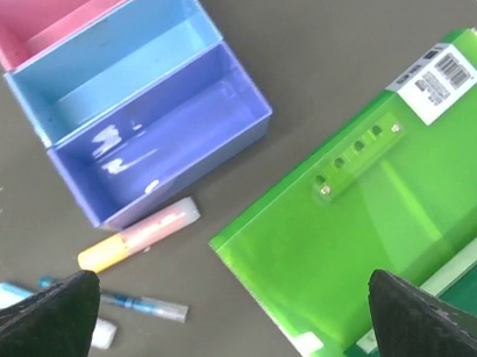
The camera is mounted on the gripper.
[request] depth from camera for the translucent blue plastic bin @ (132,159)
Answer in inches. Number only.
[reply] 17.0
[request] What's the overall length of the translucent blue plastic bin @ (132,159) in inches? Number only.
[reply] 6.7
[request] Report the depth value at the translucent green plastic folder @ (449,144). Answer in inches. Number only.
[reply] 16.5
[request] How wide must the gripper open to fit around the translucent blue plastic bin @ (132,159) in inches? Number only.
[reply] 3.3
